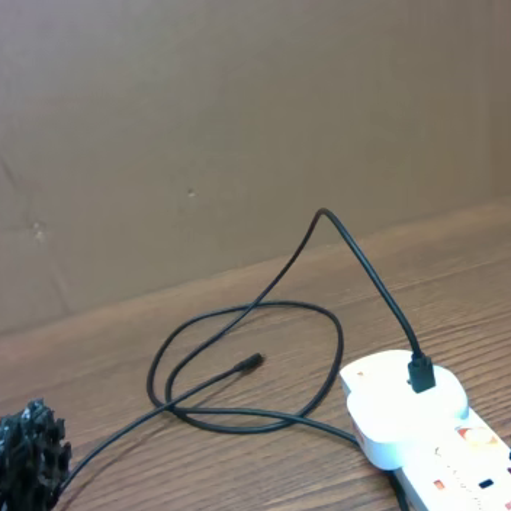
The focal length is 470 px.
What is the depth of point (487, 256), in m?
0.523
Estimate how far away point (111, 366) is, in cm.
47.7
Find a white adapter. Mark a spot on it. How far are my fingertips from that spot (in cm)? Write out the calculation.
Where the fingertips would meet: at (298, 432), depth ≈ 9.5 cm
White adapter: at (427, 440), depth ≈ 26.9 cm
Ahead = object depth - fingertip depth = 26.9 - 9.5 = 17.4 cm
Right of the fingertips ≈ 7.3 cm
Down from the fingertips ≈ 6.9 cm
Total distance = sqrt(ahead^2 + right^2 + down^2) = sqrt(17.4^2 + 7.3^2 + 6.9^2) = 20.1 cm
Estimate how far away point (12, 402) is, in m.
0.455
